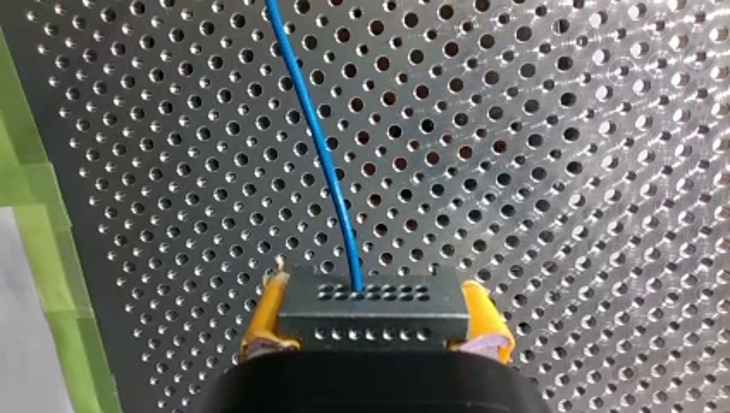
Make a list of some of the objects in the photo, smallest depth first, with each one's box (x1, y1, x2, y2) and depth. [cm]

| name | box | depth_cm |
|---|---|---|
| green tape | [0, 29, 121, 413] | 35.9 |
| white paper sheet | [0, 208, 74, 413] | 41.2 |

